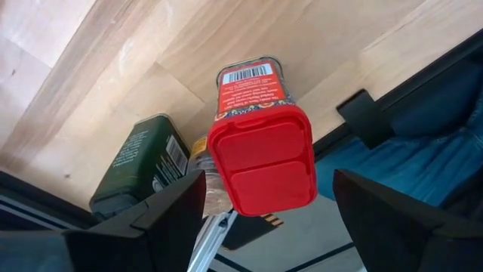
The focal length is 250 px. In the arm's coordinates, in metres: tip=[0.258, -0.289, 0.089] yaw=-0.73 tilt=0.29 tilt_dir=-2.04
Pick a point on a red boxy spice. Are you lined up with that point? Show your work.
Red boxy spice: at (261, 162)
Spot straight below the gripper: (262, 164)
Gap right in the image ≈ -0.001 m
Gap up in the image ≈ 0.001 m
Image right, in the arm's axes = (cos(yaw), sin(yaw)) = (cos(-0.73), sin(-0.73)) = (0.745, -0.667)
Image up, in the arm's axes = (-sin(yaw), cos(yaw)) = (0.667, 0.745)
Move = gap right × image right + gap up × image up = -0.001 × (0.745, -0.667) + 0.001 × (0.667, 0.745) = (0.000, 0.001) m
New position = tip + move = (0.258, -0.289) + (0.000, 0.001) = (0.258, -0.288) m
Distance to move = √(0.000² + 0.001²) = 0.001 m
Lined up (within 0.02 m)? 0.001 < 0.02, so yes
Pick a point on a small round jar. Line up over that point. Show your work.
Small round jar: at (200, 150)
Spot straight below the gripper: (262, 164)
Gap right in the image ≈ -0.038 m
Gap up in the image ≈ -0.035 m, ignoring height (the point only appears above the landing spot because of the viewpoint)
Image right, in the arm's axes = (cos(yaw), sin(yaw)) = (cos(-0.73), sin(-0.73)) = (0.745, -0.667)
Image up, in the arm's axes = (-sin(yaw), cos(yaw)) = (0.667, 0.745)
Move = gap right × image right + gap up × image up = -0.038 × (0.745, -0.667) + (-0.035) × (0.667, 0.745) = (-0.052, -0.001) m
New position = tip + move = (0.258, -0.289) + (-0.052, -0.001) = (0.206, -0.290) m
Distance to move = √((-0.052)² + (-0.001)²) = 0.052 m
Already lined up (within 0.02 m)? 0.052 ≥ 0.02, so no
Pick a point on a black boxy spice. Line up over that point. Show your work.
Black boxy spice: at (143, 174)
Spot straight below the gripper: (262, 164)
Gap right in the image ≈ -0.067 m
Gap up in the image ≈ -0.022 m
Image right, in the arm's axes = (cos(yaw), sin(yaw)) = (cos(-0.73), sin(-0.73)) = (0.745, -0.667)
Image up, in the arm's axes = (-sin(yaw), cos(yaw)) = (0.667, 0.745)
Move = gap right × image right + gap up × image up = -0.067 × (0.745, -0.667) + (-0.022) × (0.667, 0.745) = (-0.065, 0.028) m
New position = tip + move = (0.258, -0.289) + (-0.065, 0.028) = (0.193, -0.261) m
Distance to move = √((-0.065)² + 0.028²) = 0.071 m
Already lined up (within 0.02 m)? 0.071 ≥ 0.02, so no
